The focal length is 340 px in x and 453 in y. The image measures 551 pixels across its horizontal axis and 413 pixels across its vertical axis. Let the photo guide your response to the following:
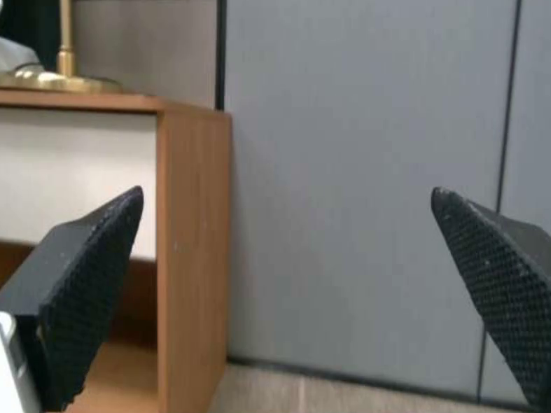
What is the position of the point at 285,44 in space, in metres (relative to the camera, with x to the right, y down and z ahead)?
(0.017, -0.226, 0.624)

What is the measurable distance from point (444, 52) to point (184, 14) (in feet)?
1.59

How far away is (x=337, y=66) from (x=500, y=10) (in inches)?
10.12

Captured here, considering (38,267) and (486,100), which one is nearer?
(38,267)

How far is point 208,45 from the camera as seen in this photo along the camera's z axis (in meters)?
0.67

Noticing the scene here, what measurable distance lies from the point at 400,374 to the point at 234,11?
2.023ft

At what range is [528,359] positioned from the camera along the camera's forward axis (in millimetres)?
87

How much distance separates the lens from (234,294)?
727 millimetres

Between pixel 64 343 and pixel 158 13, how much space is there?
2.339ft

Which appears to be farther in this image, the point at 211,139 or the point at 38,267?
the point at 211,139

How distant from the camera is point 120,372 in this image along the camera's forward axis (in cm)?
62.8

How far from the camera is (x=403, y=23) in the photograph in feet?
1.89

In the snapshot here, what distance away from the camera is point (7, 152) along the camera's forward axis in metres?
0.43

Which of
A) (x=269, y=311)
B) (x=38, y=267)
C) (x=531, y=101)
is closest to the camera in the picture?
(x=38, y=267)

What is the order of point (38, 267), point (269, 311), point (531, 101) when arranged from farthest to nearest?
point (269, 311)
point (531, 101)
point (38, 267)

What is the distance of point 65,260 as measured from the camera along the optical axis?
8.1 centimetres

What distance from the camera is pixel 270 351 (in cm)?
73.2

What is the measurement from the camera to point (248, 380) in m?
0.69

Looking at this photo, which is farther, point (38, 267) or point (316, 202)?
point (316, 202)

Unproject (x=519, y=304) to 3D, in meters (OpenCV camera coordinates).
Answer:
(0.062, 0.019, 0.089)

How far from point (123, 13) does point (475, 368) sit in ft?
2.87

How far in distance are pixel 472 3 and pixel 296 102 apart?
0.31 metres

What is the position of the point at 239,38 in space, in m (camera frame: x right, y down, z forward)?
(-0.070, -0.242, 0.641)
